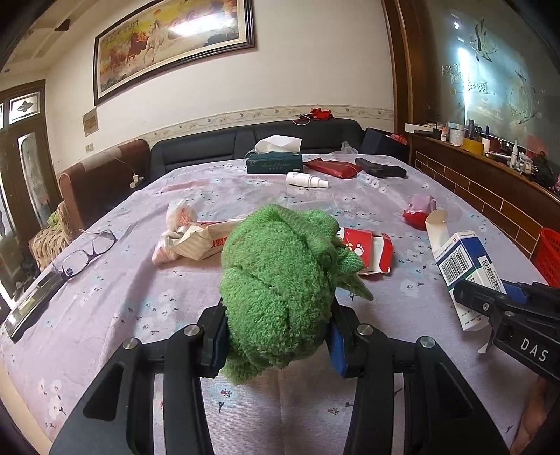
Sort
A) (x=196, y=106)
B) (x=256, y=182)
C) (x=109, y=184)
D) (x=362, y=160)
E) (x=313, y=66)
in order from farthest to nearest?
(x=196, y=106), (x=313, y=66), (x=109, y=184), (x=362, y=160), (x=256, y=182)

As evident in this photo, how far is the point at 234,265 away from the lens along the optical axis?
92 mm

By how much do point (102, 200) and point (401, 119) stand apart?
7.625 ft

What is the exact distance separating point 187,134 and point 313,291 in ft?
6.73

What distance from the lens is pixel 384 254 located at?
0.698 feet

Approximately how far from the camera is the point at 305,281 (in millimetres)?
80

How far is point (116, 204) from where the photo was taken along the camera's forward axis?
1.34 meters

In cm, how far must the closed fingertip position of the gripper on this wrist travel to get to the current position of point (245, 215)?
24.3

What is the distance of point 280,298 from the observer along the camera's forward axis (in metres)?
0.08

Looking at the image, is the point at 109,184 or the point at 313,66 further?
the point at 313,66

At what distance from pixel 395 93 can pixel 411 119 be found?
0.32 metres

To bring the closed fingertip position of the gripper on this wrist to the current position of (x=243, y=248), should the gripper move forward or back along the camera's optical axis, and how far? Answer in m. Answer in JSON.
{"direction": "back", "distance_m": 0.039}

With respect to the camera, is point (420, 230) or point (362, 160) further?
point (362, 160)

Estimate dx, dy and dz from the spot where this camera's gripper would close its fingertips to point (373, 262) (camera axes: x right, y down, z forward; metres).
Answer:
(0.100, -0.004, 0.080)

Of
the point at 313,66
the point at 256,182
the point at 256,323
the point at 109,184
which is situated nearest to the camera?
the point at 256,323

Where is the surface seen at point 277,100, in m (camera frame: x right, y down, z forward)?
(-0.014, -1.099, 1.543)

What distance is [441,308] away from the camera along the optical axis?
0.516ft

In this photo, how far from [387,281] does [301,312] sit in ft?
0.55

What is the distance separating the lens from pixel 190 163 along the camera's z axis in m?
1.56

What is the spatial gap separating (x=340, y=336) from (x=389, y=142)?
1.43 metres

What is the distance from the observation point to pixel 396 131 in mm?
1351

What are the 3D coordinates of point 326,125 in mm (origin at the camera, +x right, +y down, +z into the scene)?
(361, -813, 1459)

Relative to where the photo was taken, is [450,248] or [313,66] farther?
[313,66]

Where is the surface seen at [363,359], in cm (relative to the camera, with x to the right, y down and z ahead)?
(3.0, 4.5, 6.3)

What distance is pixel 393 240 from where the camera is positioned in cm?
26.5

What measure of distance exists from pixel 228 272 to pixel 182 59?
7.091ft

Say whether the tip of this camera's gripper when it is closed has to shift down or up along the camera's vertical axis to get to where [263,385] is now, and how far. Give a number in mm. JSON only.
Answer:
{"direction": "down", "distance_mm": 72}
